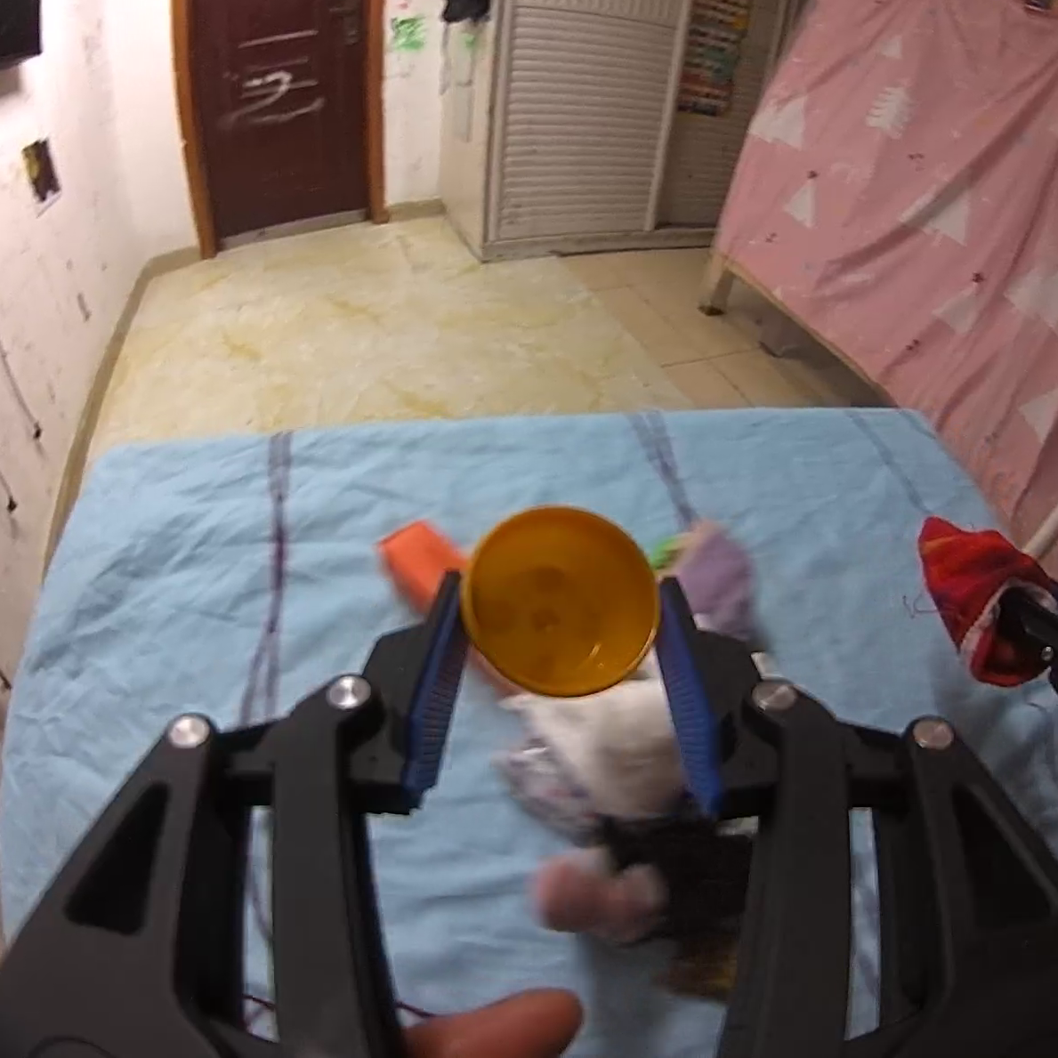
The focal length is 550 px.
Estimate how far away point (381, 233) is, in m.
2.184
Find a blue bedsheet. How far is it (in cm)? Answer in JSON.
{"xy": [149, 622], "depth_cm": 18.8}
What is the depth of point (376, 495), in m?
0.258
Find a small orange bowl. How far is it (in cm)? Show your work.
Pixel: (559, 590)
Endpoints: (490, 531), (631, 671)
Size in the image = √((631 - 490)² + (671 - 531)²) = 199 px
Physical size ≈ 4.1 cm
Depth = focal length × physical size / size in the image = 550 × 4.1 / 199 = 11.3 cm
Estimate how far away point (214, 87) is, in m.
1.505
